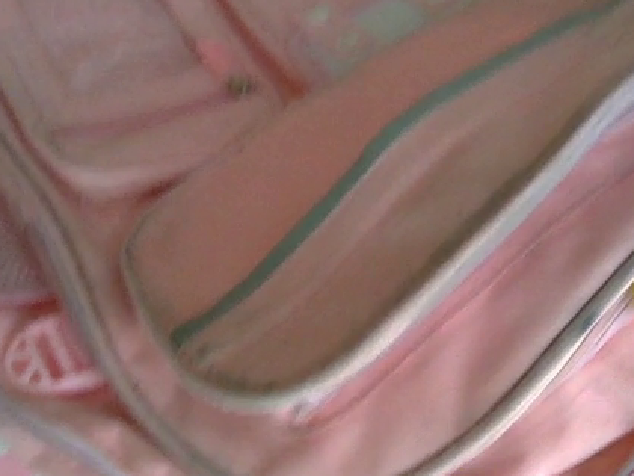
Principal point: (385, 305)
**Along the camera axes (x right, y down, z forward), how far is the pink buckle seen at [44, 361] from the camera in each direction? Give signed values in meters.**
(-0.131, 0.022, 0.228)

